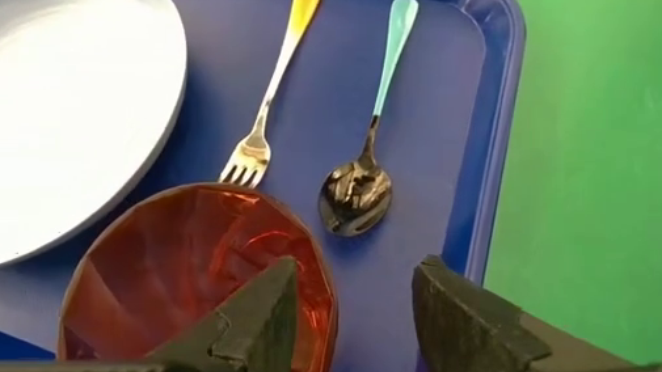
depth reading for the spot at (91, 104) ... 31.2 centimeters.
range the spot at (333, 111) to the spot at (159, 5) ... 15.6 centimeters.
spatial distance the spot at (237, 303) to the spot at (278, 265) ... 2.0 centimeters.
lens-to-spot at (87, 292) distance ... 14.9 centimeters.
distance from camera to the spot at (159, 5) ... 31.6 centimeters.
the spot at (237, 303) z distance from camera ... 7.6 centimeters.
